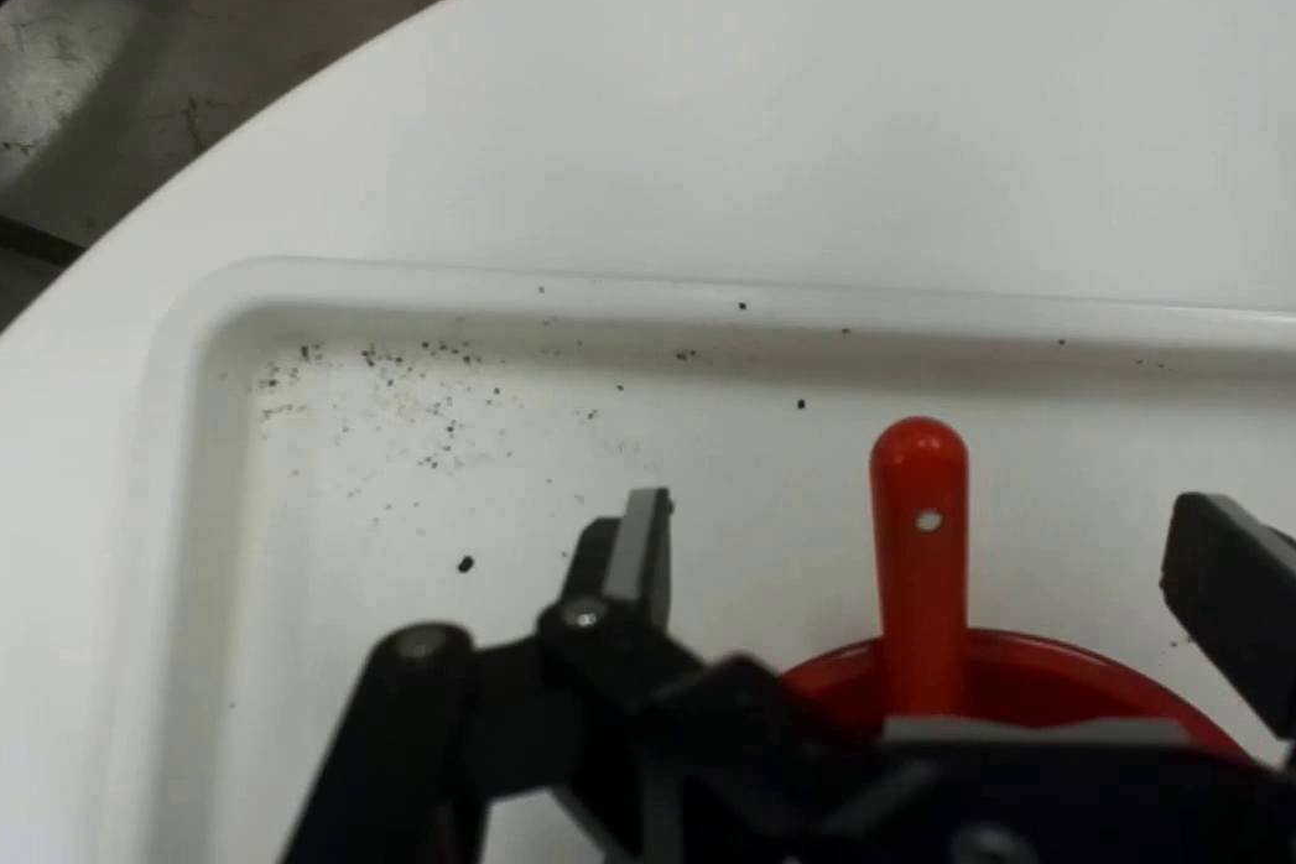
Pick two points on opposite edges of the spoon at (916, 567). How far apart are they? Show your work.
Physical size ≈ 1.7 cm
Opposite edges: (876, 567), (968, 567)
Size in the image = 968 - 876 = 92 px
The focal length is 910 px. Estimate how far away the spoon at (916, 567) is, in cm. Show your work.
Depth = focal length × physical size / size in the image = 910 × 1.7 / 92 = 16.8 cm
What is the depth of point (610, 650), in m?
0.108
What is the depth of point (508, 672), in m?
0.110
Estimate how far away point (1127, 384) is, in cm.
25.2
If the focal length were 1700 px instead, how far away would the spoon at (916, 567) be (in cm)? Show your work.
Depth = focal length × physical size / size in the image = 1700 × 1.7 / 92 = 31.4 cm
